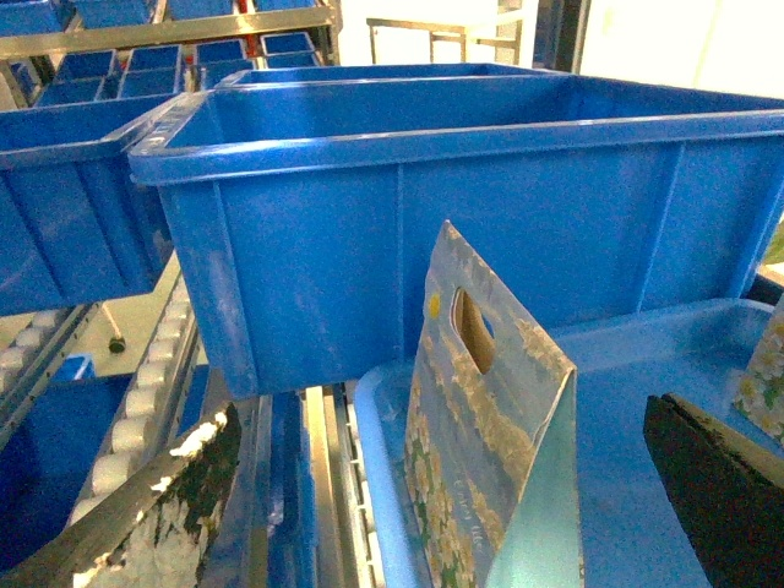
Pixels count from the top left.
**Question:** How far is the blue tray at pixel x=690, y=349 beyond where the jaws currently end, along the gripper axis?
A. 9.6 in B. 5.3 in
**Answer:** A

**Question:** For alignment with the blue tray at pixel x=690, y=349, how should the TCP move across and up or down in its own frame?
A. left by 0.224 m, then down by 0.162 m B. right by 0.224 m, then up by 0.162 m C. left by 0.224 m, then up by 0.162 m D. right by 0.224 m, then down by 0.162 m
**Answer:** D

